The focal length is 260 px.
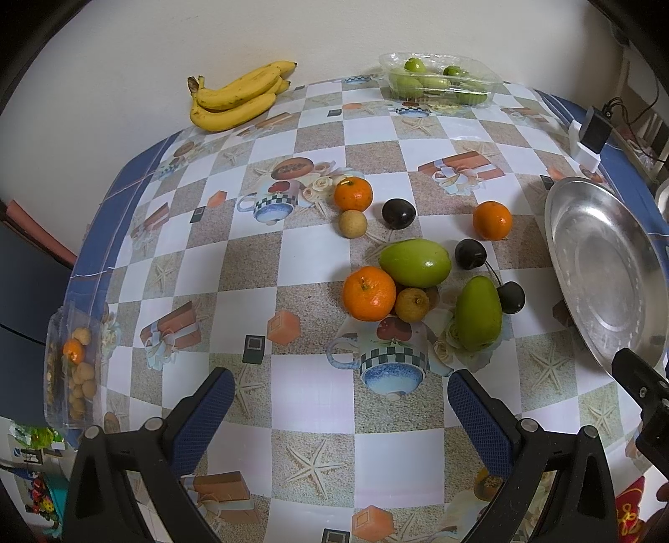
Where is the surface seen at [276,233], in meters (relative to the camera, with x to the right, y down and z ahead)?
(-0.063, -0.061, 0.249)

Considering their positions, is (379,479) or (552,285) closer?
(379,479)

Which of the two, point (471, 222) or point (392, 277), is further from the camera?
point (471, 222)

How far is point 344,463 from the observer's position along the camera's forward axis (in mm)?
162

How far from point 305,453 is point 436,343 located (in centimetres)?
13.1

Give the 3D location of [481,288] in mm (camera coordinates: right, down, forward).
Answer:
(101, -4, 164)

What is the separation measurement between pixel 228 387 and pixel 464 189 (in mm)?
267

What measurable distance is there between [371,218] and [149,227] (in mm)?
329

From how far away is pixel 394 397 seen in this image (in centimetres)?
17.5

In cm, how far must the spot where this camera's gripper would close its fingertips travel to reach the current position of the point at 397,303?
7.1

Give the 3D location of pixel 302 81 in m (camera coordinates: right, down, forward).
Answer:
(-0.073, -0.427, 0.381)

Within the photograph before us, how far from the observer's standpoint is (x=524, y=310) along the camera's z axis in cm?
17.7

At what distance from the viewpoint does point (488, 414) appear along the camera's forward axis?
0.234 feet

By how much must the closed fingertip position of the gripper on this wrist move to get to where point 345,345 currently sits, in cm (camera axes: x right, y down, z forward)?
(0.5, 0.5, 6.5)

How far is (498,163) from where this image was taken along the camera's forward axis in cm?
23.4

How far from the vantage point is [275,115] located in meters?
0.350

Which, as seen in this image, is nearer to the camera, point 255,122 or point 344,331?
point 344,331

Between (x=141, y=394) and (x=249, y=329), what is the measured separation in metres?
0.166

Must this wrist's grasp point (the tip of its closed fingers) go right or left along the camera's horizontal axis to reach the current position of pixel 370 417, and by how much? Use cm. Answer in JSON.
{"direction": "right", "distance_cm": 2.3}

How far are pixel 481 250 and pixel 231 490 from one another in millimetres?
295

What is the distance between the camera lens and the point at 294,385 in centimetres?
19.0

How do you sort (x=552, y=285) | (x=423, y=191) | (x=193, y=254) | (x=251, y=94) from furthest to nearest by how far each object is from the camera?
(x=251, y=94)
(x=193, y=254)
(x=423, y=191)
(x=552, y=285)

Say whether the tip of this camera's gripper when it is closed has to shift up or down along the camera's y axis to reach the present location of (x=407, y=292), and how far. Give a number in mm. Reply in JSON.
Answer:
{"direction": "up", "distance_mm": 36}

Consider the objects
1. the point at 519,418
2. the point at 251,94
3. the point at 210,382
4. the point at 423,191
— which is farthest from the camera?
the point at 251,94

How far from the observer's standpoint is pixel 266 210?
0.262 metres

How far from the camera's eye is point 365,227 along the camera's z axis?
216 millimetres

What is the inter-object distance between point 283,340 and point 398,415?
4.27 inches
